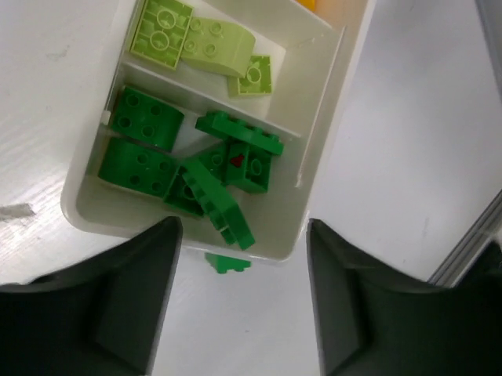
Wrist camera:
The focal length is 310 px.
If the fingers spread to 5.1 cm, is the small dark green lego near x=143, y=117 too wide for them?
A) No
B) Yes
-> A)
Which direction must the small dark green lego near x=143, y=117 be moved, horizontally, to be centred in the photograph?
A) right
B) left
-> A)
